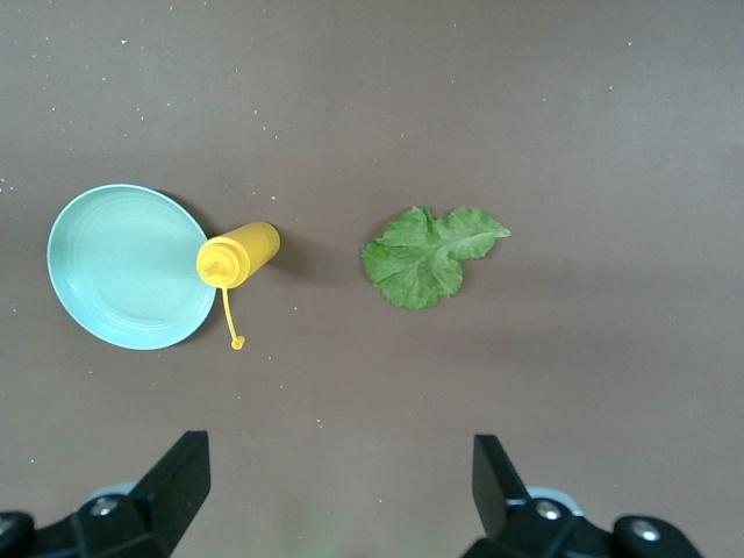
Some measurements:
Which way, rightward or leftward in the camera's view, must the lettuce leaf at x=414, y=262 be slid to knock into the yellow squeeze bottle at x=230, y=256?
a: rightward b: leftward
=> b
Suppose a tracker confused the two and placed the yellow squeeze bottle at x=230, y=256 at the lettuce leaf at x=414, y=262's location. In the image, is its error toward the left or right?
a: right b: left
=> a
